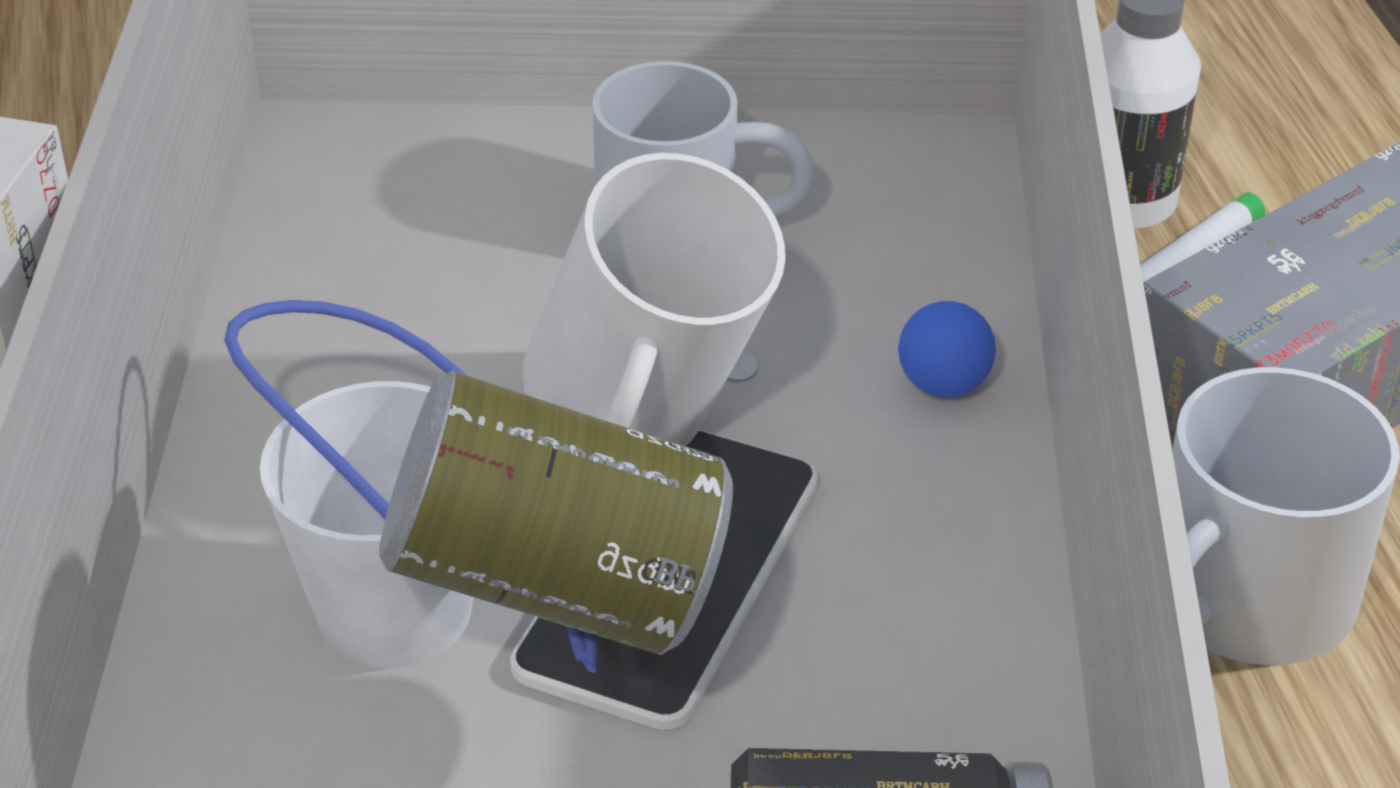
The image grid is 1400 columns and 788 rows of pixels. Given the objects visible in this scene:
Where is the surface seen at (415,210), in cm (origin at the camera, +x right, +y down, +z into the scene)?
(-13.8, -8.9, 118.0)

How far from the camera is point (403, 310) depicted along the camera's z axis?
3.690ft

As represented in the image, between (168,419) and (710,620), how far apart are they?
10.40 inches

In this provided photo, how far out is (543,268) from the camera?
114.8 centimetres

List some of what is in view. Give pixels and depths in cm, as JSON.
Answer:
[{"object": "can", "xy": [557, 514], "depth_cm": 83.3}]

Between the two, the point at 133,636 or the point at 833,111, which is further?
the point at 833,111

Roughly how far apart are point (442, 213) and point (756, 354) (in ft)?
0.597

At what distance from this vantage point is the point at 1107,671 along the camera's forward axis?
0.896 m

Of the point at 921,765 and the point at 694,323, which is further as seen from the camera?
the point at 694,323

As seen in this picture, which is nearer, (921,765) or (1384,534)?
(921,765)

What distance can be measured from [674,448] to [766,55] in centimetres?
40.6

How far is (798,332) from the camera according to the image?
111.4 cm

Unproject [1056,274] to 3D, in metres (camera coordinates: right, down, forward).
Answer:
(0.156, -0.052, 1.063)

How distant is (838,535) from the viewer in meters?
1.018

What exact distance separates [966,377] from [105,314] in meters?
0.365

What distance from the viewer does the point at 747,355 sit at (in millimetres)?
1099

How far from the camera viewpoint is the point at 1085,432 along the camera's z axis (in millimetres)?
965

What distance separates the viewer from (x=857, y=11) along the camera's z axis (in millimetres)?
1203
